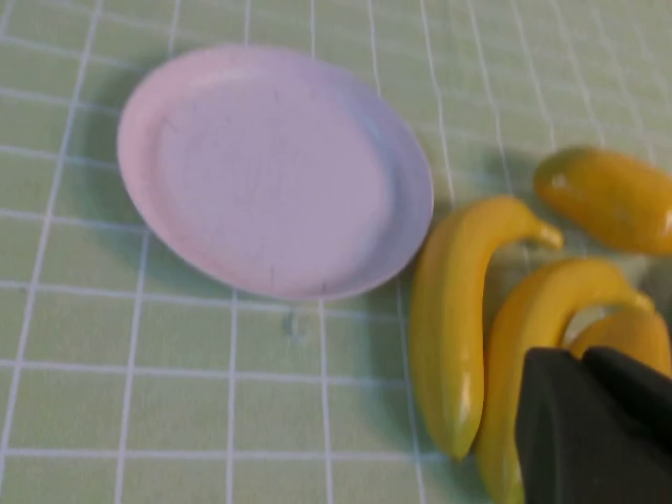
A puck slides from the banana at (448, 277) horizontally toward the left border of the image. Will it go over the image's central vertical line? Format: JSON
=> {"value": "yes"}
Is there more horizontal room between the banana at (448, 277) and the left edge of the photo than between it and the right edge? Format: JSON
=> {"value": "yes"}
